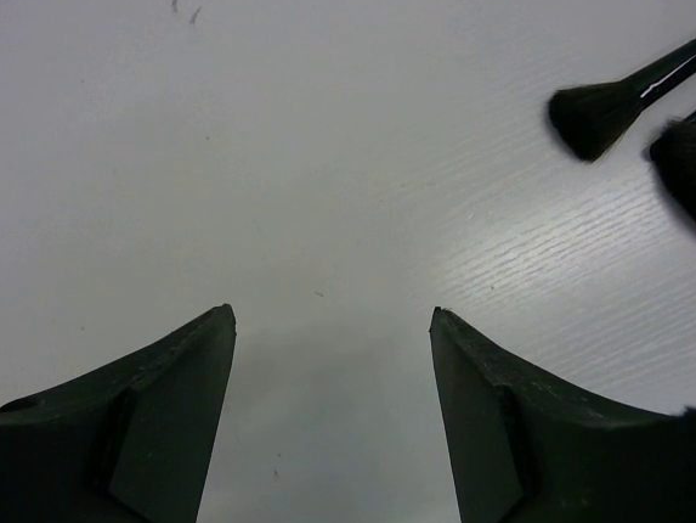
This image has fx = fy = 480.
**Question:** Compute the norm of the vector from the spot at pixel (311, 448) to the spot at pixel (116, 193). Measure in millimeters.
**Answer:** It's about 177 millimeters.

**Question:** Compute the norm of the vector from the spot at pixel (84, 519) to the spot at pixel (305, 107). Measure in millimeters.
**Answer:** It's about 228 millimeters.

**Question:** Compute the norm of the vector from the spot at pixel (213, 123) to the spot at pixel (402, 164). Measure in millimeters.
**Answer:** It's about 109 millimeters.

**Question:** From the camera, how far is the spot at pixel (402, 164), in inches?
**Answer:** The spot at pixel (402, 164) sits about 9.9 inches away.

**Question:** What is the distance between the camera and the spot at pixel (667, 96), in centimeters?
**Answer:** The depth is 23.7 centimeters.

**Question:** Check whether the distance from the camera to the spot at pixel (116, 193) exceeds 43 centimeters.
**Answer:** No

